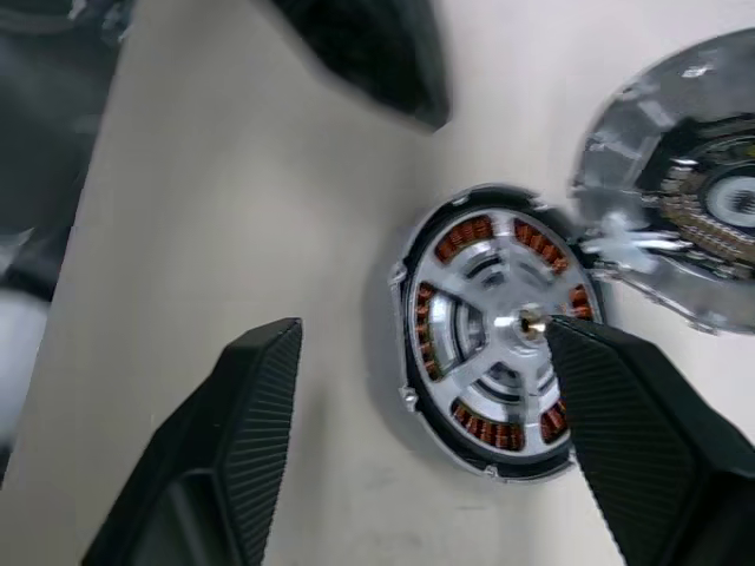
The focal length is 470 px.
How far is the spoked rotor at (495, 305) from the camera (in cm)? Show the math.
True size ≈ 9.6 cm
Edges: (460, 463), (521, 190)
Size in the image = √((521 − 460)² + (463 − 190)²) = 280 px
Distance = focal length × true size ÷ size in the image = 470 × 9.6 ÷ 280 = 16.1 cm
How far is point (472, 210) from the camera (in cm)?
15.9
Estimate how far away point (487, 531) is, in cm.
16.2
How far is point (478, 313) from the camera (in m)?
0.15
